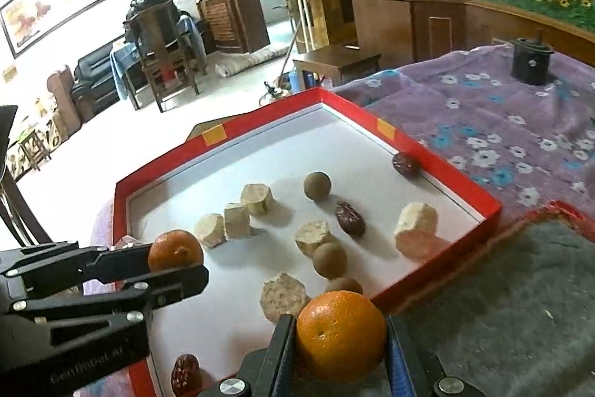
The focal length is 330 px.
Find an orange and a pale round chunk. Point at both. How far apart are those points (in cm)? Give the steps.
Orange: pixel (341, 333), depth: about 10.3 cm
Pale round chunk: pixel (283, 295), depth: about 19.0 cm
Gap across the image: about 3.3 cm
Depth gap = 19.0 - 10.3 = 8.7 cm
Distance = sqrt(gap across the image^2 + depth gap^2) = sqrt(3.3^2 + 8.7^2) = 9.3 cm
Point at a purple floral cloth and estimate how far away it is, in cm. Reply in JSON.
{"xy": [528, 142], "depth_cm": 28.5}
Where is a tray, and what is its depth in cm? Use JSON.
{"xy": [312, 130], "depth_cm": 33.1}
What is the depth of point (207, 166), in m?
0.319
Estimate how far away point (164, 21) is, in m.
1.996
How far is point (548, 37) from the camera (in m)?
0.841
